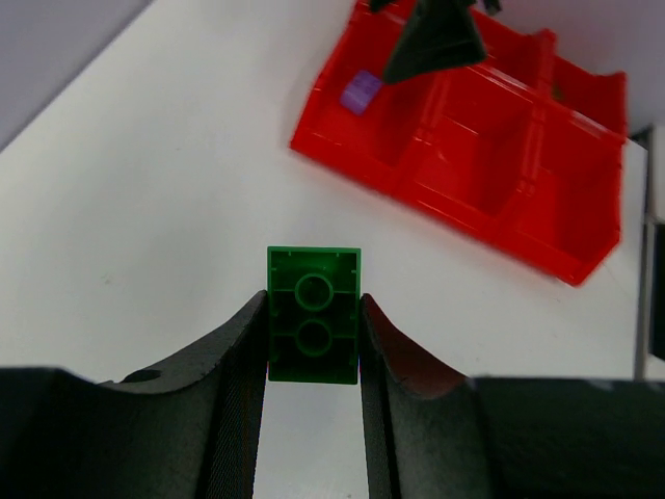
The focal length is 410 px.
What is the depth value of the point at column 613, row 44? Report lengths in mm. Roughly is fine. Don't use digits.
five hundred fifty-nine millimetres

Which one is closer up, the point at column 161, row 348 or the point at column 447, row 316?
the point at column 161, row 348

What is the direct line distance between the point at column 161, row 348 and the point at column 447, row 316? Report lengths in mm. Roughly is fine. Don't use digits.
two hundred eighty-one millimetres

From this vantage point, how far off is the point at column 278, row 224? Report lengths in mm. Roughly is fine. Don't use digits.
four hundred fifteen millimetres

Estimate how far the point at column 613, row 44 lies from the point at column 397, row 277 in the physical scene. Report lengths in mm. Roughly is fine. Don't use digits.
four hundred seventy millimetres

